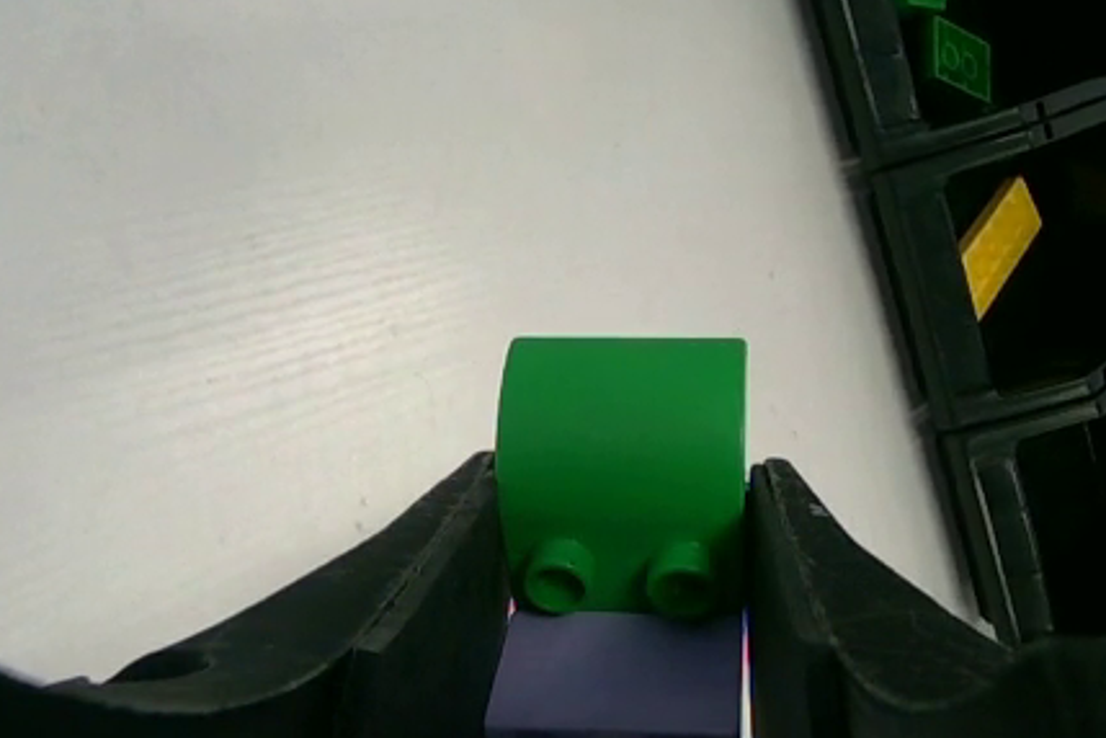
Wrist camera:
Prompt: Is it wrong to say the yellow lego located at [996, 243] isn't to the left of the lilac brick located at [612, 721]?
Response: No

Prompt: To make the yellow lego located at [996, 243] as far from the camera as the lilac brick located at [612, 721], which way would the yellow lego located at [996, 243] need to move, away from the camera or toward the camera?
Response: Toward the camera

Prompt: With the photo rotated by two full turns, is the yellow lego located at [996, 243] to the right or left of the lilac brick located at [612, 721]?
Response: Right

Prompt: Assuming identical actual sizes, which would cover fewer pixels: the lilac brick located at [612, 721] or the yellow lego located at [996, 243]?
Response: The yellow lego

